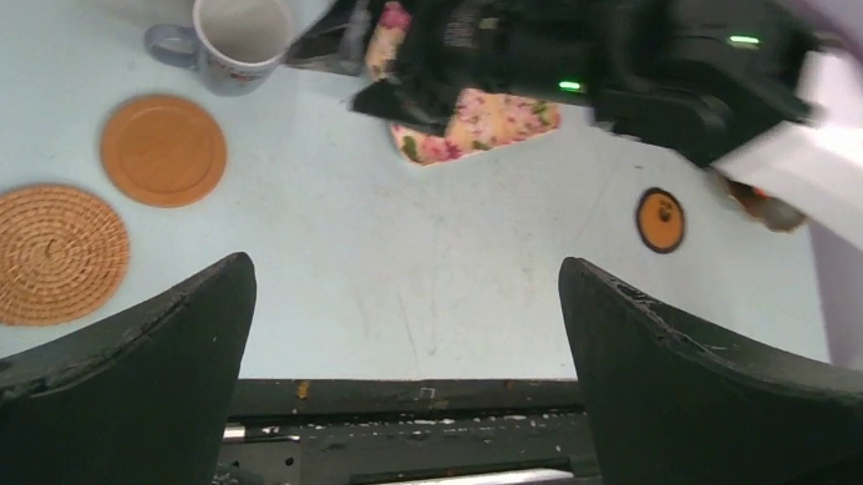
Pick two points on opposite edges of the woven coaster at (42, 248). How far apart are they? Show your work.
True size ≈ 9.5 cm
Edge pixels: (42, 186), (42, 324)
Apparent size = 324 - 186 = 138 px
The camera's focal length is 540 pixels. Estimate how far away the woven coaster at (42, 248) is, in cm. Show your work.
Distance from the camera = focal length × true size / apparent size = 540 × 9.5 / 138 = 37.2 cm
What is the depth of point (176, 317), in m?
0.10
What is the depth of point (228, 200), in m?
0.43
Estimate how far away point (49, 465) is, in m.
0.07
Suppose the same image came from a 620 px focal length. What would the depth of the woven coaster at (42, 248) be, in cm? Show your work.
Distance from the camera = focal length × true size / apparent size = 620 × 9.5 / 138 = 42.7 cm
